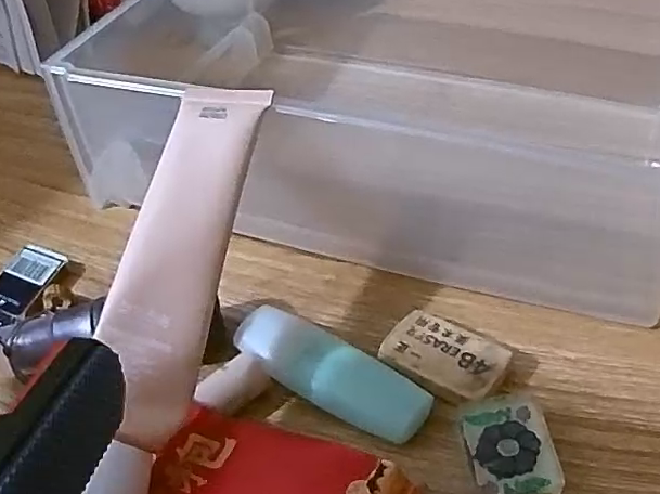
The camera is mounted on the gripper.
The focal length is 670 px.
- In a pixel editor, which arrow, left or right, would you hold to drag a marker placed on the teal bottle at pixel column 345, row 382 over to the pink tube?
= left
- Packing a shelf left to right in the order shown in the photo, does the pink tube go in before or after the teal bottle at pixel column 345, row 382?
= before
- Measuring distance in pixels from the image's bottom edge, which of the teal bottle at pixel column 345, row 382 or the pink tube is closer?
= the teal bottle
